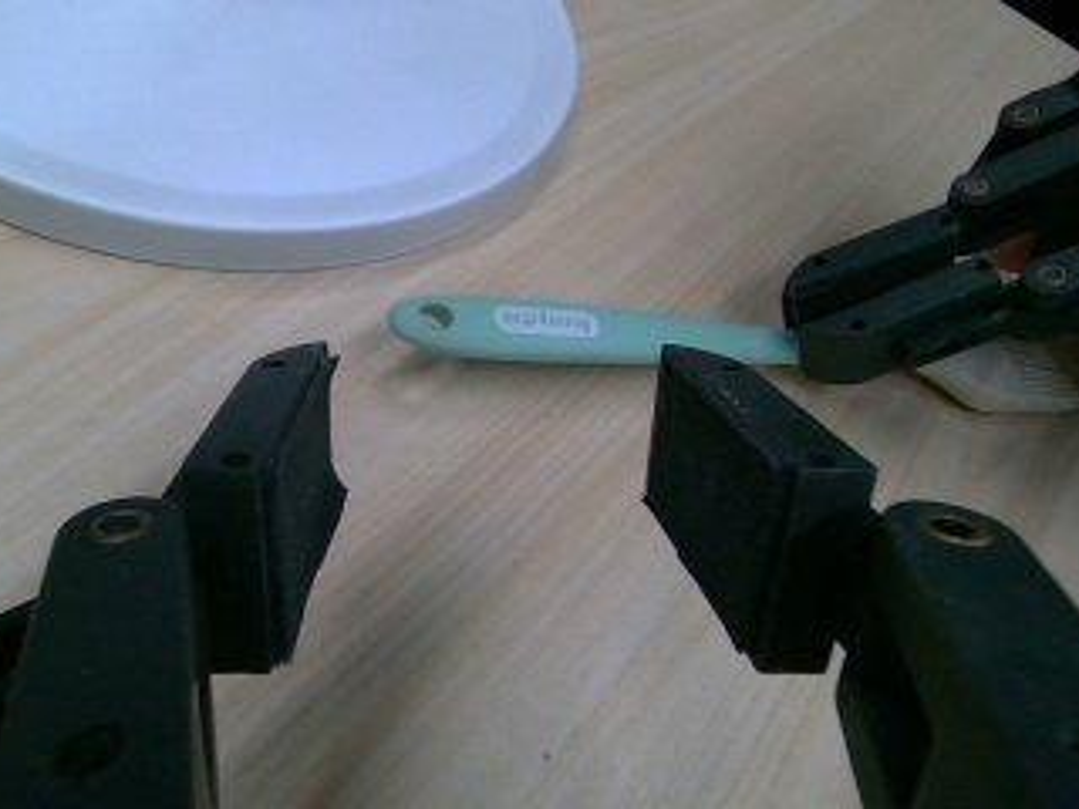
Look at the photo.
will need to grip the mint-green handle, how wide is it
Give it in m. 0.012
